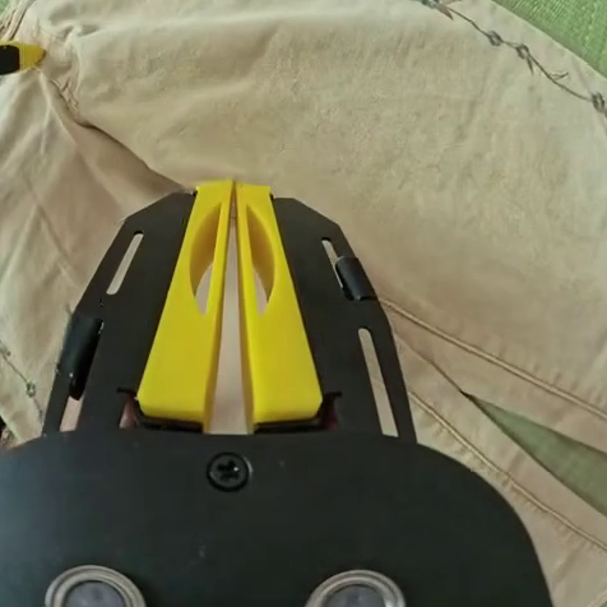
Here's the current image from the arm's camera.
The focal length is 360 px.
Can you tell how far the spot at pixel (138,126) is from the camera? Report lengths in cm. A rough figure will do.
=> 19cm
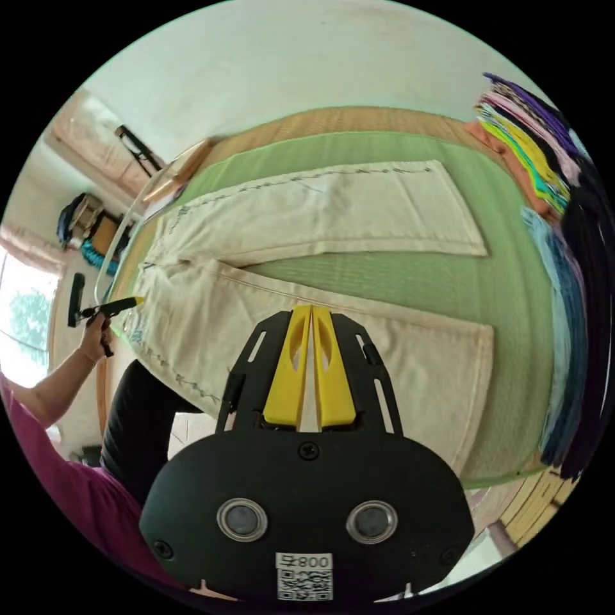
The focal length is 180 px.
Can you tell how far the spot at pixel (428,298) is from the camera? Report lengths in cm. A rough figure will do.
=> 18cm
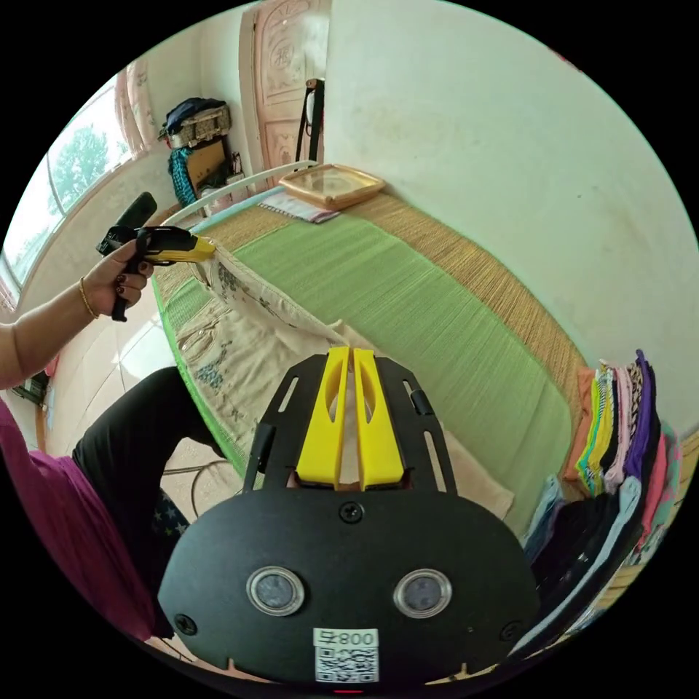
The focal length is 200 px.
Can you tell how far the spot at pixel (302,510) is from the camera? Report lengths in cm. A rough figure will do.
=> 4cm
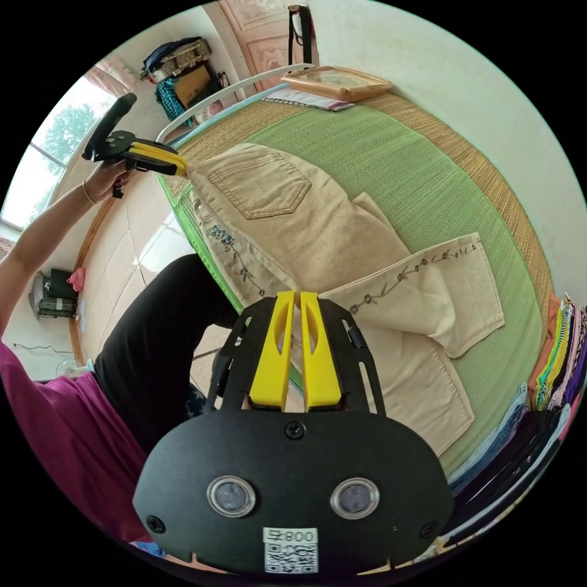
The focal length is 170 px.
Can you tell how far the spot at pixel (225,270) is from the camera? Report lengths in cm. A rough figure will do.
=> 27cm
